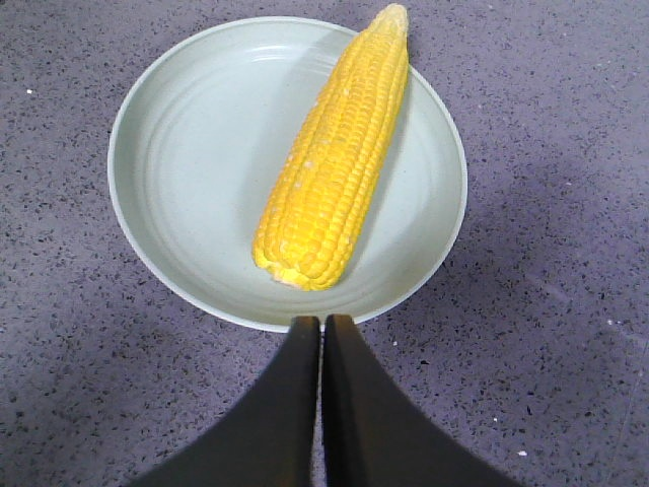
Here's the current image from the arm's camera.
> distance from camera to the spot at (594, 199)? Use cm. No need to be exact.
33 cm.
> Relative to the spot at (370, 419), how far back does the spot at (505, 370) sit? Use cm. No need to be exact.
20 cm.
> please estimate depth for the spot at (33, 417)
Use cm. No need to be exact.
23 cm.
